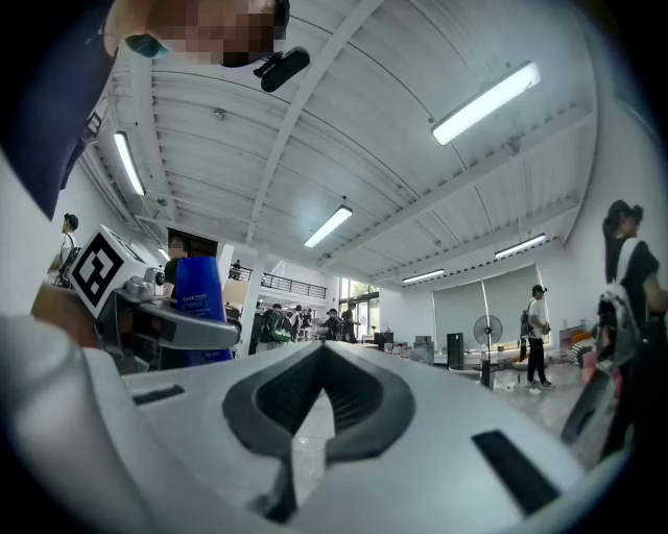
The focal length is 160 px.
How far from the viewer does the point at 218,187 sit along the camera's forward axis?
6.297ft

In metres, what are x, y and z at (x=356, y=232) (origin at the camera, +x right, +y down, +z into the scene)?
(0.542, -0.609, 2.789)

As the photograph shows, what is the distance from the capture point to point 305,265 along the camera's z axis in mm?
3800

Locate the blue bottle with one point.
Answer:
[198, 308]

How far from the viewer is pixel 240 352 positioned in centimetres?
218.0

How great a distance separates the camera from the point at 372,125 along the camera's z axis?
1.122 meters

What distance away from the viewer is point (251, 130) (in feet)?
3.999

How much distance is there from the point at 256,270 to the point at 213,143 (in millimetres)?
2377

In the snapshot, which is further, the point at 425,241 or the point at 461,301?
the point at 461,301

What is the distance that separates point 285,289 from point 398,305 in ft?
16.476

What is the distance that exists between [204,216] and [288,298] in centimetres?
540.7

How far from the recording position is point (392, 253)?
3.359m

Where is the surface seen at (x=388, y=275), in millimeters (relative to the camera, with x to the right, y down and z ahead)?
(1765, 294, 4273)

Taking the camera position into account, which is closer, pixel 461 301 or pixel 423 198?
pixel 423 198

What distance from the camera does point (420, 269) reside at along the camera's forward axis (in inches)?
140.43

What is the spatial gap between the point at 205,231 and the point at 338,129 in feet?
9.948

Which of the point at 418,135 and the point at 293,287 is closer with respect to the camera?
the point at 418,135

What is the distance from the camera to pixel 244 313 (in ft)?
9.087
